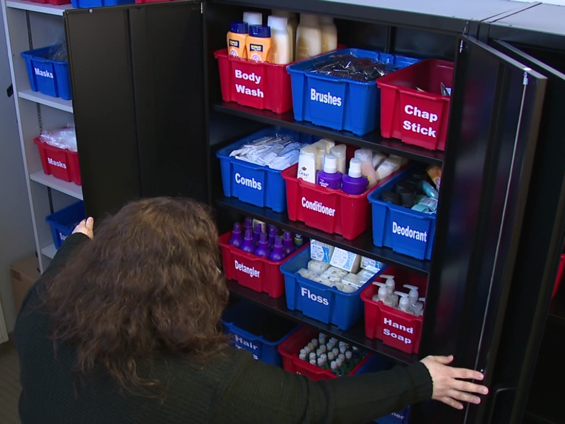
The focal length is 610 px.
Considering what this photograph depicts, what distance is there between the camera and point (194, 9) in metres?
2.03

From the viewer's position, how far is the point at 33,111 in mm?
2718

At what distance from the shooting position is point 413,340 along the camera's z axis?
2.04 meters

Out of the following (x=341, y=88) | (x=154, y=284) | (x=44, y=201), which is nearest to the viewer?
(x=154, y=284)

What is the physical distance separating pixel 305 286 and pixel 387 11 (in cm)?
101

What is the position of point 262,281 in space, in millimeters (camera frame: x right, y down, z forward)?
(-79, 273, 2375)

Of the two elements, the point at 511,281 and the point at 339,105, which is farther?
the point at 339,105

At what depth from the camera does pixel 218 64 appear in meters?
2.17

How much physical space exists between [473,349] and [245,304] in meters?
1.49

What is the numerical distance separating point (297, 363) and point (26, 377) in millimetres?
1278

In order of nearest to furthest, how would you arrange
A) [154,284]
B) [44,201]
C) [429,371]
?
[154,284] < [429,371] < [44,201]

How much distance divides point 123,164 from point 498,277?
1.25 m

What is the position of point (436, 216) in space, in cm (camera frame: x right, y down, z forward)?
(45, 1, 177)

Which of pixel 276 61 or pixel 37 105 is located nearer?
pixel 276 61

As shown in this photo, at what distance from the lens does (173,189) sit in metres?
2.21

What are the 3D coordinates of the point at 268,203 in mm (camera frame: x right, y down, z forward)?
(-51, -31, 2251)

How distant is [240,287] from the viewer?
96.1 inches

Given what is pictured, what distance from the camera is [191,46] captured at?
2.07 metres

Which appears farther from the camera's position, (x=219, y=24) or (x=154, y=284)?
(x=219, y=24)

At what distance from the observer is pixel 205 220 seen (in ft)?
4.10

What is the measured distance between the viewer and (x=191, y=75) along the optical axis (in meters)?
2.11

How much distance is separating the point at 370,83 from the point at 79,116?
0.87m

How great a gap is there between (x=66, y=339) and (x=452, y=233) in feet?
3.36
